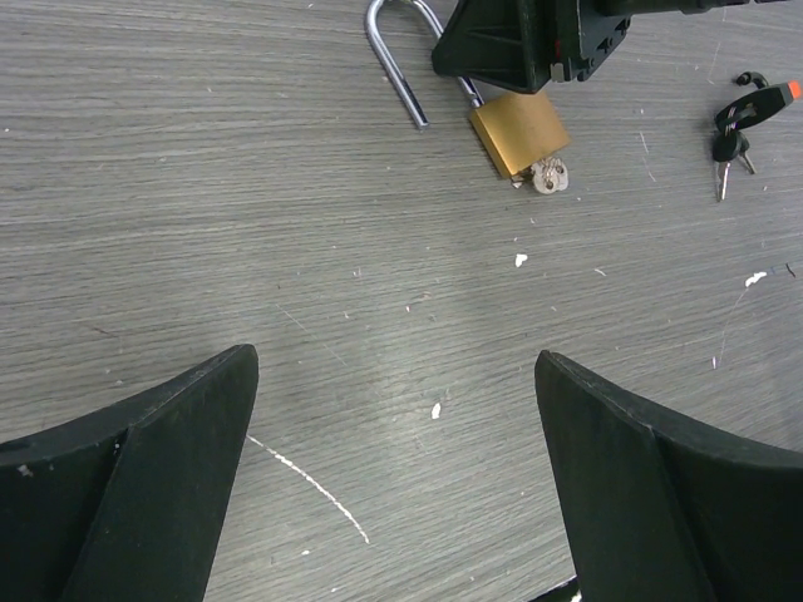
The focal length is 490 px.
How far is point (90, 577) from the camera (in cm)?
7.3
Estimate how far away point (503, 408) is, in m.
0.28
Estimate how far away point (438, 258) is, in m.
0.28
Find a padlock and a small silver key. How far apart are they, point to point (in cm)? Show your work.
Padlock: at (517, 132), depth ~ 29.0 cm
Small silver key: at (548, 176), depth ~ 30.6 cm
Difference in the image plane ~ 3.2 cm
Depth difference = 30.6 - 29.0 = 1.6 cm
Total distance = sqrt(difference in the image plane**2 + depth difference**2) = sqrt(3.2**2 + 1.6**2) = 3.6 cm
